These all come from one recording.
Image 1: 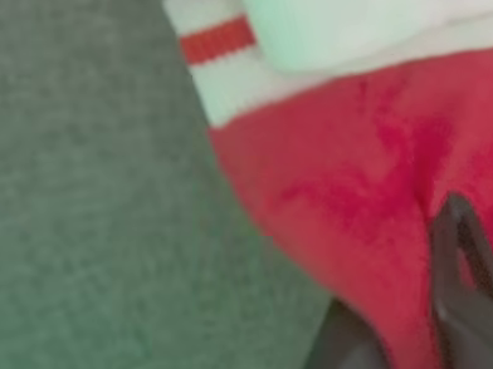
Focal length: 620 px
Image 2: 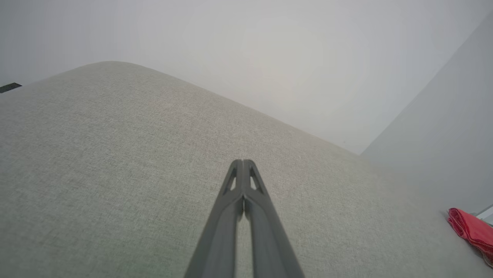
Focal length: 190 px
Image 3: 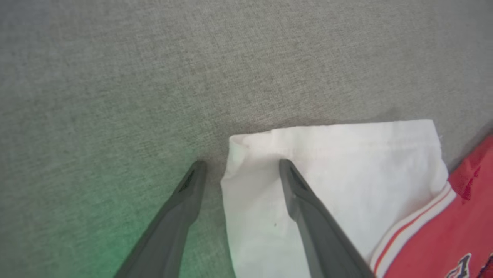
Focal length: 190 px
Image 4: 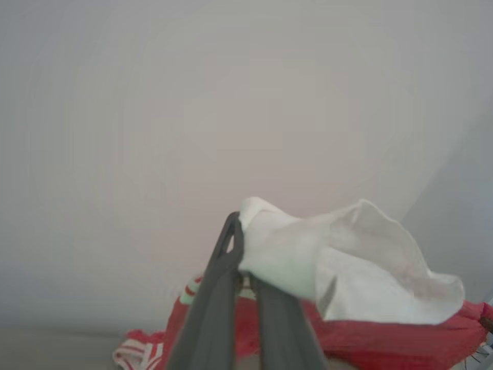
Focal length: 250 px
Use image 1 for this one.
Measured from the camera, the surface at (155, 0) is 4in away.
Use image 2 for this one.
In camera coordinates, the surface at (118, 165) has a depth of 8in.
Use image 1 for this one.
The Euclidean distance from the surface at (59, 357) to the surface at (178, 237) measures 1in.
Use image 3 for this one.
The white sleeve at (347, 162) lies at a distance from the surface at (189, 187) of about 4in.
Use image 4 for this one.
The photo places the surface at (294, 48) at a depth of 14in.
